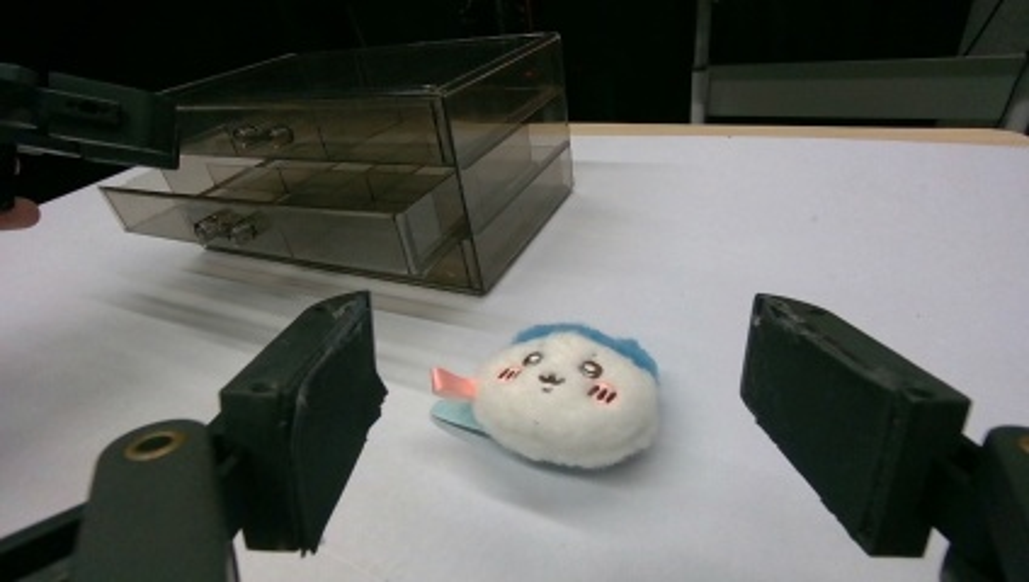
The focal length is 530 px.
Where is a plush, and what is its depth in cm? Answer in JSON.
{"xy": [564, 396], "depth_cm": 16.6}
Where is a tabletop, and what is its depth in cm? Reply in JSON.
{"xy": [853, 243], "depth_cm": 26.6}
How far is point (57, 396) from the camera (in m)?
0.257
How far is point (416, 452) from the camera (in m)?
0.196
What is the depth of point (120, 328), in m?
0.303
